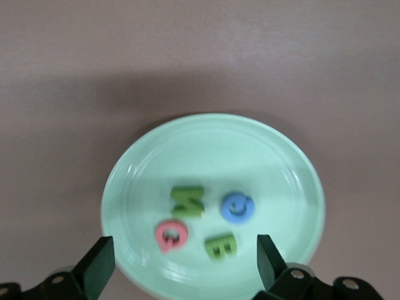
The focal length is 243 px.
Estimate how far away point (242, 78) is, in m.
0.203
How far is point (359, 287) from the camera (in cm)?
9.1
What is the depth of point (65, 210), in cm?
23.9
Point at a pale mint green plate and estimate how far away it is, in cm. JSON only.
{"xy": [212, 143], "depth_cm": 21.5}
